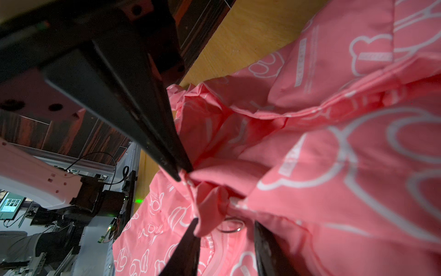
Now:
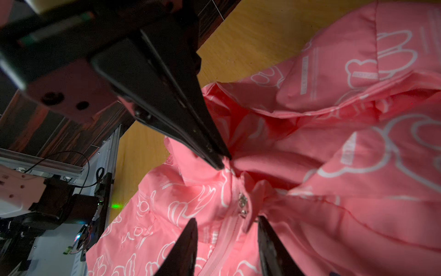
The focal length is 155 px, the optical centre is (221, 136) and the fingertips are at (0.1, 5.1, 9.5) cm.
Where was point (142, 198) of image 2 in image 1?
[154, 197]
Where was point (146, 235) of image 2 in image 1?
[157, 233]
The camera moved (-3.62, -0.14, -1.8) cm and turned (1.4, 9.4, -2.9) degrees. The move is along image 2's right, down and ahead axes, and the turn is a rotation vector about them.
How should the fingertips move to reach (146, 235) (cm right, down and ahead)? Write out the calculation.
In image 1: (157, 233)
Lens distortion: small
With the camera's turn undone = (157, 233) rotated by (-1.4, -9.4, 2.9) degrees = (118, 243)
Parallax in x = 118 − 146 = -28 px
Pixels from centre = 118 − 221 = -103 px
Depth = (focal length × move right − pixels from centre × move ahead) / parallax = (155 × (-3.62) − (-103) × (-1.8)) / (-28) = (-561.1 − 185.4) / (-28) = -746.5 / (-28) = 26.7 cm
Right of the camera ≈ -12.9 cm
Down from the camera ≈ 15.9 cm
Offset = (right, down, depth) − fingertips = (-12.9, 15.9, 26.7) − (0.1, 5.1, 9.5) = (-13.0, 10.8, 17.2) cm
Between the fingers? no
